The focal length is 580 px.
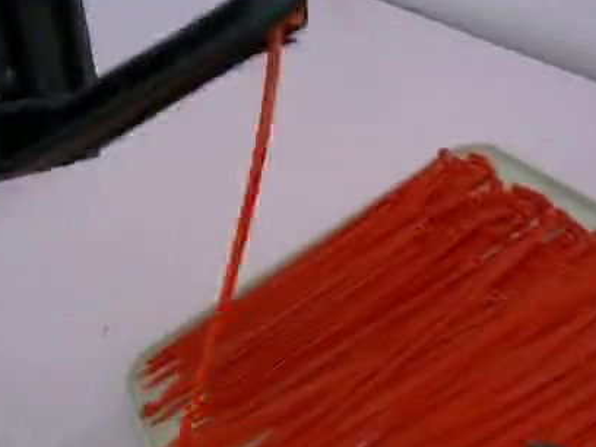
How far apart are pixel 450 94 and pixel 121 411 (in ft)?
1.430

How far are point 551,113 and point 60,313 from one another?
49.3 centimetres

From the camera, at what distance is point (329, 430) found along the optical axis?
1.243 feet

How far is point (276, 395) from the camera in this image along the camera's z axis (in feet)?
1.342

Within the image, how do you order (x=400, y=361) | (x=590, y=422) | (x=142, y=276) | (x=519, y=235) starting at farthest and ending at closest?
(x=142, y=276)
(x=519, y=235)
(x=400, y=361)
(x=590, y=422)

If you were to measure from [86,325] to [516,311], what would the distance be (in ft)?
1.195

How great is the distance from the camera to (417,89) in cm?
62.3

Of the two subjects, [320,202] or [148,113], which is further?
[320,202]

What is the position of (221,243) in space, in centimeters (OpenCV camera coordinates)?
(-7.3, 1.9, 54.0)

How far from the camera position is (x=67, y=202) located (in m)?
0.658

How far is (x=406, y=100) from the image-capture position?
615 millimetres

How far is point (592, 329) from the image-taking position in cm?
38.3

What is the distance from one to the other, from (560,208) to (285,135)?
0.285 meters

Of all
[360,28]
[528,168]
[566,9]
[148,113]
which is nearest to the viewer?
[148,113]

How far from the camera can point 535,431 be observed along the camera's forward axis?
0.349 meters

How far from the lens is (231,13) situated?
127 mm

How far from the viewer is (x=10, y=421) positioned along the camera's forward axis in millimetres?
458

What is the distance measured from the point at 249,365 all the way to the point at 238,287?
3.27 inches

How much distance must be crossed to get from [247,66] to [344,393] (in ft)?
1.605

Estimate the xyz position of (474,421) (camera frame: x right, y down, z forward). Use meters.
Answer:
(0.110, 0.124, 0.361)

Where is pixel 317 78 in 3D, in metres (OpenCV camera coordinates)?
(0.021, -0.168, 0.690)

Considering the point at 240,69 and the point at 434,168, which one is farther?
the point at 240,69

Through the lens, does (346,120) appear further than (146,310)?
Yes
